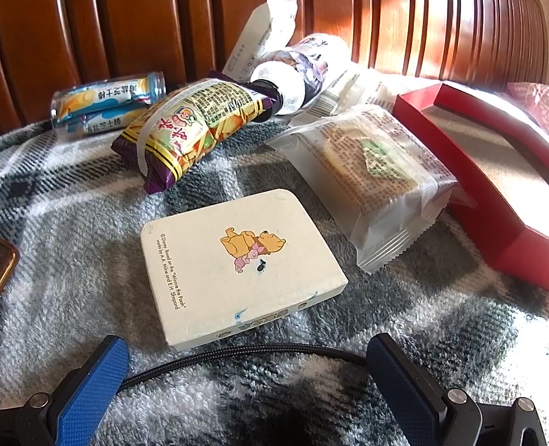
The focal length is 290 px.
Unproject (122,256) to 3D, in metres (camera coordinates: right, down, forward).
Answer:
(-0.091, 0.018, 0.154)

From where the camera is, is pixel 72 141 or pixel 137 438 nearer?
pixel 137 438

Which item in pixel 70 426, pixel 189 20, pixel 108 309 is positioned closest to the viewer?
pixel 70 426

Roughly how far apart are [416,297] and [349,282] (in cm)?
4.6

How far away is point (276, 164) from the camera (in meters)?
0.226

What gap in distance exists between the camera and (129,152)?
0.183 meters

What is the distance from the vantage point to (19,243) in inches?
5.82

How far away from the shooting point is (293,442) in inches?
3.97

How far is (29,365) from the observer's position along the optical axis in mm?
97

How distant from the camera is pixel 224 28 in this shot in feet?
0.873

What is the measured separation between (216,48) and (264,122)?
0.130 meters

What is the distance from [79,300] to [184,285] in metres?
0.070

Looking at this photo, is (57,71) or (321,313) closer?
(321,313)

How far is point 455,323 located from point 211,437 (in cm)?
15.6

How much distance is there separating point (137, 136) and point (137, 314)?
0.121 meters

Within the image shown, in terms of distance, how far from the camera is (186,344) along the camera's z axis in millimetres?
111

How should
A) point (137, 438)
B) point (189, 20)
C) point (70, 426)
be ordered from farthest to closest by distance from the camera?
point (189, 20), point (137, 438), point (70, 426)

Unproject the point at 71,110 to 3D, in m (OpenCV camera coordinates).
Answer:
(-0.198, -0.122, 0.220)

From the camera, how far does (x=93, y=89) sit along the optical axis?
227 mm

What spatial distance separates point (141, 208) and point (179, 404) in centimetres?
12.9

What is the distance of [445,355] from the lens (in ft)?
0.435

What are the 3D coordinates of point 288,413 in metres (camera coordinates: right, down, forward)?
(0.008, 0.086, 0.110)

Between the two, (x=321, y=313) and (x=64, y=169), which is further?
(x=64, y=169)
